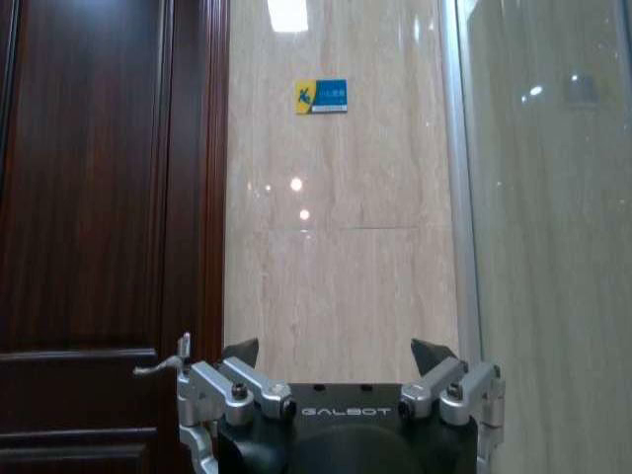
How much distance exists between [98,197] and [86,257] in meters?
0.115

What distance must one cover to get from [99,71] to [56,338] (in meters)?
0.514

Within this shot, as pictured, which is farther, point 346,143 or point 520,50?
point 346,143

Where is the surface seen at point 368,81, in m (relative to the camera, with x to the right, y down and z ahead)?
(0.112, -0.272, 0.727)

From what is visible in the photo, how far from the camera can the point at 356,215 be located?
0.684 m

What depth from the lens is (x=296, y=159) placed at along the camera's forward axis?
70.4 centimetres

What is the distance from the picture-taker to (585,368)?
379 mm

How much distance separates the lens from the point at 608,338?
0.342m

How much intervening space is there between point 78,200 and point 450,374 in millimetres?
934

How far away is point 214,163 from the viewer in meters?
0.688

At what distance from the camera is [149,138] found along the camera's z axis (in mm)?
812

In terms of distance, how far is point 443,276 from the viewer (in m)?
0.664

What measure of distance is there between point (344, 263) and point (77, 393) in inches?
25.63

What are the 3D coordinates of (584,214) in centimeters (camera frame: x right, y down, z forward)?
(32.3, -2.4, 38.8)

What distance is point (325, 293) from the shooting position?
2.174ft

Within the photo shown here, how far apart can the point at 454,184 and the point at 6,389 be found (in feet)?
3.482

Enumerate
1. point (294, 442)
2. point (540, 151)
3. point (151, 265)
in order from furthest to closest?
point (151, 265), point (540, 151), point (294, 442)

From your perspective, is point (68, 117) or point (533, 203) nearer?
point (533, 203)

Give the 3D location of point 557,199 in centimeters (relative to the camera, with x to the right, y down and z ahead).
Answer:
(33.7, -4.4, 45.1)

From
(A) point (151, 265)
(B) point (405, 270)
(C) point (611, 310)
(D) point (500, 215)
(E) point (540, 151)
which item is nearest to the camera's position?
(C) point (611, 310)

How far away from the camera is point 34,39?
33.25 inches

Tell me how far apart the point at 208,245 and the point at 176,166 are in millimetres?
242

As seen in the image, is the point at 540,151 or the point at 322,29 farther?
the point at 322,29
